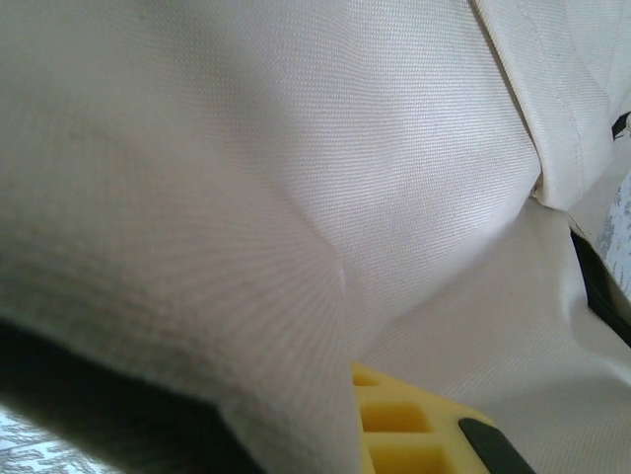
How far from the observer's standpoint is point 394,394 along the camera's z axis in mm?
72

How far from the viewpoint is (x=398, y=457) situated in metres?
0.058

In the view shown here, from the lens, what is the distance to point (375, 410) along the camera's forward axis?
0.231 ft

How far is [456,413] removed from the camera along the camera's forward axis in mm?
65

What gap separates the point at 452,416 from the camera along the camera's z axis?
64 millimetres
